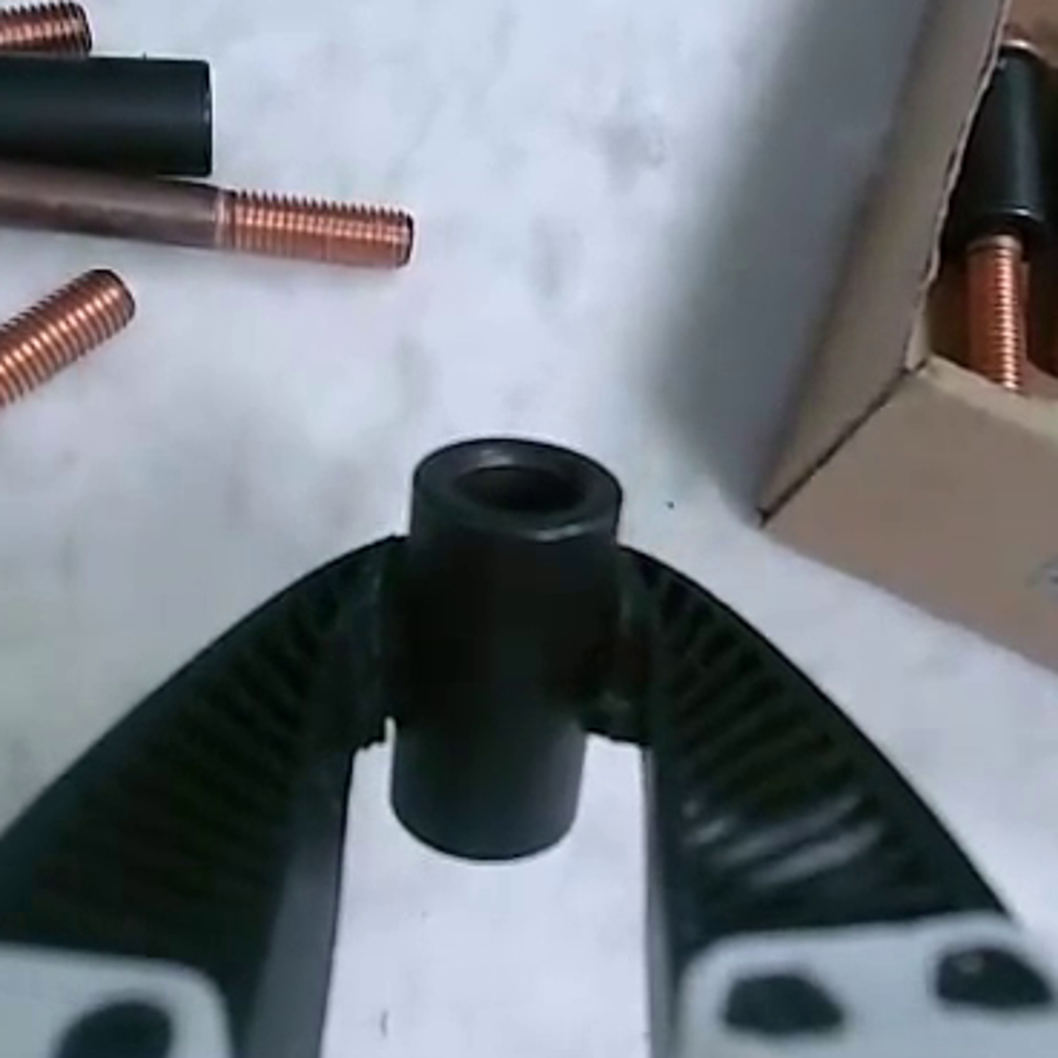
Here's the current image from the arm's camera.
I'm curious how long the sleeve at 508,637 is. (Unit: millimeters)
41 millimeters
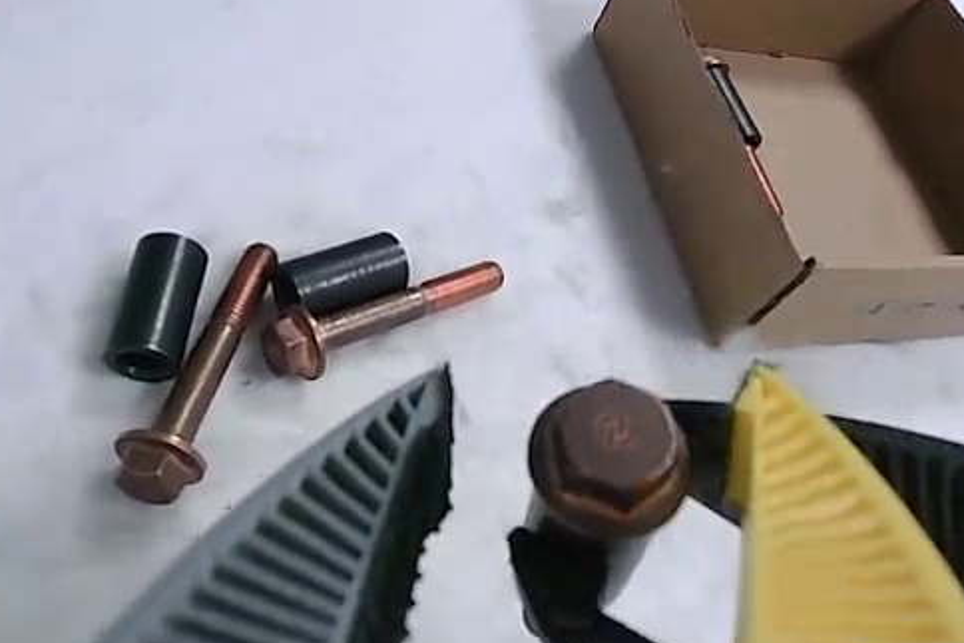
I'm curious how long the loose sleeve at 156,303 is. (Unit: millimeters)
38 millimeters
